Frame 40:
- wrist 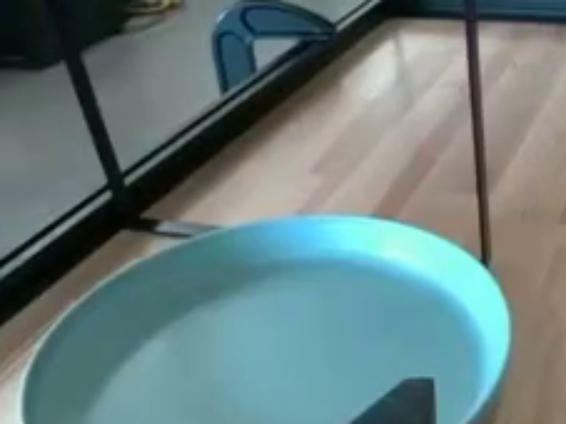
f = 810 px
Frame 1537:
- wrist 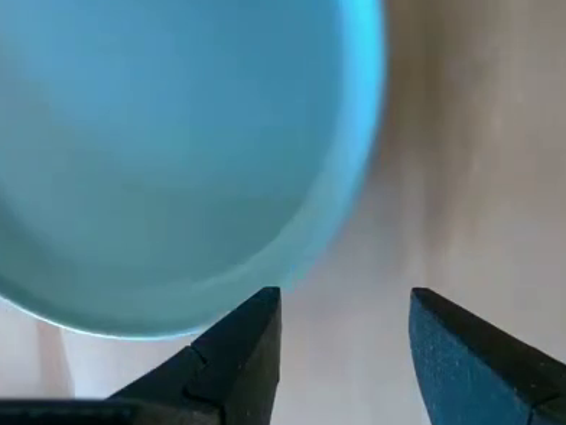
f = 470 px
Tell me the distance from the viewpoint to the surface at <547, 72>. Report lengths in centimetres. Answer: 13 cm.
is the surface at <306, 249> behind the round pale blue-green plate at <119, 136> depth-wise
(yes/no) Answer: No.
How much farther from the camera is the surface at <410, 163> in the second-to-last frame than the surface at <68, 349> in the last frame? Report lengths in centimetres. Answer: 28 cm.
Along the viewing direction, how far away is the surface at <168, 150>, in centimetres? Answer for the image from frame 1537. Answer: 17 cm.
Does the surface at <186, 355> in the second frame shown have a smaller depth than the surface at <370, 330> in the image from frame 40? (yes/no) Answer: Yes.
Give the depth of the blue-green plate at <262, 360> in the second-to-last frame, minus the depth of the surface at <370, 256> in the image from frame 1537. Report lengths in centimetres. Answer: 18 cm.
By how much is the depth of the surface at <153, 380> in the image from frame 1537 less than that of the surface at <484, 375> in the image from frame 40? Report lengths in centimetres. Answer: 22 cm.
